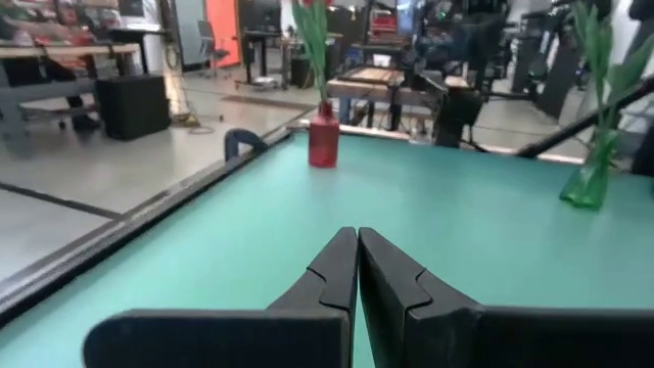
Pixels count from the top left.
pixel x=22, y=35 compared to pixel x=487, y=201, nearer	Pixel x=487, y=201.
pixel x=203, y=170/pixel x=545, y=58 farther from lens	Pixel x=203, y=170.
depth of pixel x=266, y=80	587 centimeters.
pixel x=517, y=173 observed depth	66 centimeters.
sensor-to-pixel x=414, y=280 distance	7 centimeters.
